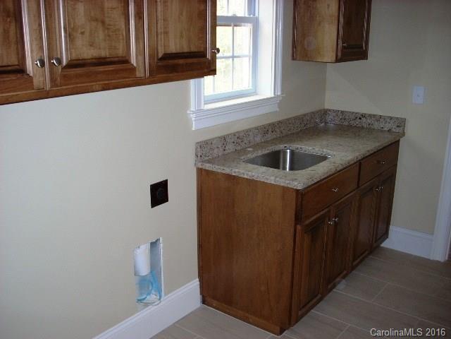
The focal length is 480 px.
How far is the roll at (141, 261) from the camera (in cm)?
247.7
